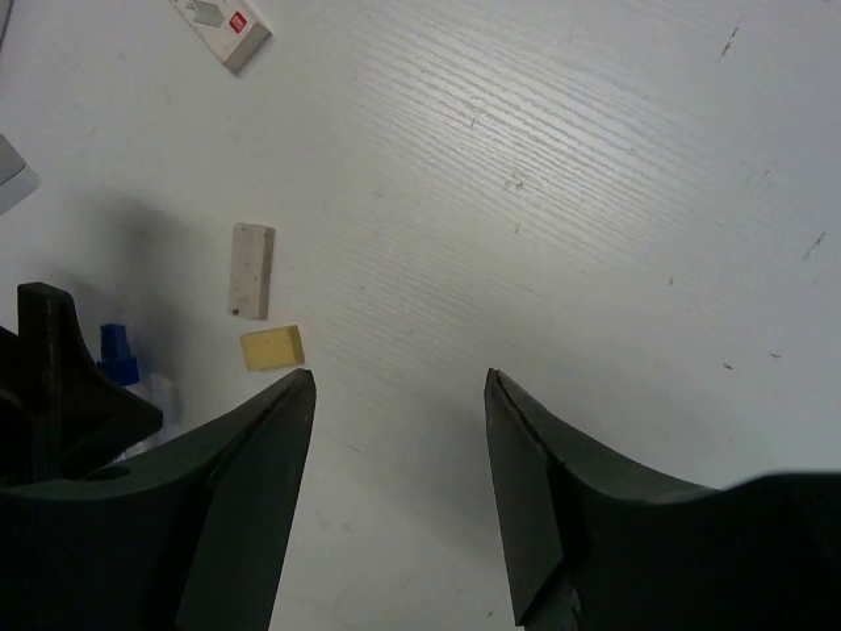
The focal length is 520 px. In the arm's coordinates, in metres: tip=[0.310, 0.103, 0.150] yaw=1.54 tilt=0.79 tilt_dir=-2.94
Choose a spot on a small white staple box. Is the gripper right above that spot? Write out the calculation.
Small white staple box: pixel (226, 25)
Going straight down, the gripper lands at: (466, 323)
Error right in the image ≈ -0.129 m
Error up in the image ≈ 0.158 m
Image right, in the arm's axes = (cos(yaw), sin(yaw)) = (cos(1.54), sin(1.54)) = (0.031, 1.000)
Image up, in the arm's axes = (-sin(yaw), cos(yaw)) = (-1.000, 0.031)
Move = error right · image right + error up · image up = -0.129 · (0.031, 1.000) + 0.158 · (-1.000, 0.031) = (-0.162, -0.124) m
Target = tip + move = (0.310, 0.103) + (-0.162, -0.124) = (0.148, -0.021) m
Length of the move = √((-0.162)² + (-0.124)²) = 0.204 m
Lined up (within 0.02 m)? 0.204 ≥ 0.02, so no
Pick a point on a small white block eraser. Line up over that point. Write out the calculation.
Small white block eraser: pixel (252, 246)
Going straight down, the gripper lands at: (466, 323)
Error right in the image ≈ -0.121 m
Error up in the image ≈ 0.041 m
Image right, in the arm's axes = (cos(yaw), sin(yaw)) = (cos(1.54), sin(1.54)) = (0.031, 1.000)
Image up, in the arm's axes = (-sin(yaw), cos(yaw)) = (-1.000, 0.031)
Move = error right · image right + error up · image up = -0.121 · (0.031, 1.000) + 0.041 · (-1.000, 0.031) = (-0.045, -0.120) m
Target = tip + move = (0.310, 0.103) + (-0.045, -0.120) = (0.265, -0.017) m
Length of the move = √((-0.045)² + (-0.120)²) = 0.128 m
Lined up before the move (within 0.02 m)? 0.128 ≥ 0.02, so no
